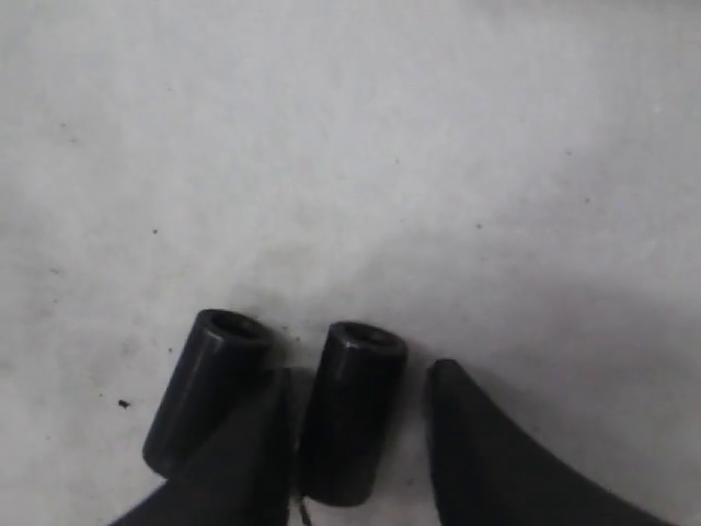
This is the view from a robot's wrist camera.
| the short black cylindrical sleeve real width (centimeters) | 1.8 |
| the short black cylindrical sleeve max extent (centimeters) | 3.9 |
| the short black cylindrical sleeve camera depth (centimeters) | 11.4 |
